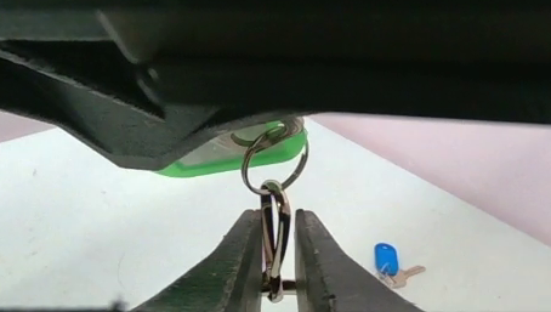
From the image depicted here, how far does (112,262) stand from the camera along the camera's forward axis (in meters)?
0.458

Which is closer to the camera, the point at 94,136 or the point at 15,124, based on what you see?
the point at 94,136

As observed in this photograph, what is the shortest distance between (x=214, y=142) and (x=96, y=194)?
1.463ft

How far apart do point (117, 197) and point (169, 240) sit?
0.275ft

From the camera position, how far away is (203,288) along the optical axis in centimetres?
8.8

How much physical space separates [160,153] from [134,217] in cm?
41.8

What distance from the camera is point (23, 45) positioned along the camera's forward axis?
0.068 metres

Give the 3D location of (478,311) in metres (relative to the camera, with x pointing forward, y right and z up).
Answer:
(0.486, 0.191, -0.146)

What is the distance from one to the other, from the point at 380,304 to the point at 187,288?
32 millimetres

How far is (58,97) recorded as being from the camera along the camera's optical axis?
3.75 inches

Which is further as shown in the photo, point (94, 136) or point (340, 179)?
point (340, 179)

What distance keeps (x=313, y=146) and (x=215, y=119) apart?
2.010 feet

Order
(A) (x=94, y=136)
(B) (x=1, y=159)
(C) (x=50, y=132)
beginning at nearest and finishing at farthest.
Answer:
(A) (x=94, y=136) < (B) (x=1, y=159) < (C) (x=50, y=132)

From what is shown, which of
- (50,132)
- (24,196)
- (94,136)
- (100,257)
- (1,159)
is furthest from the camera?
(50,132)

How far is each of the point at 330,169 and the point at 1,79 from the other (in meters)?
0.589

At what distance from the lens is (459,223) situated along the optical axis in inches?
23.82

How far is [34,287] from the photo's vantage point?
16.55 inches

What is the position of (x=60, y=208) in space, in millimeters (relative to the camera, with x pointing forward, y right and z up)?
(507, -209, -51)

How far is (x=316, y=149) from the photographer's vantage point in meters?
0.695

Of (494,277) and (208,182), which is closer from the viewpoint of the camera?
(494,277)

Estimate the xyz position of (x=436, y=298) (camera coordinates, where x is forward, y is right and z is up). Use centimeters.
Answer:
(49.1, 15.2, -13.5)

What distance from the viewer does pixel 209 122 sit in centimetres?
9.5

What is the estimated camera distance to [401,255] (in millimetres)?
538
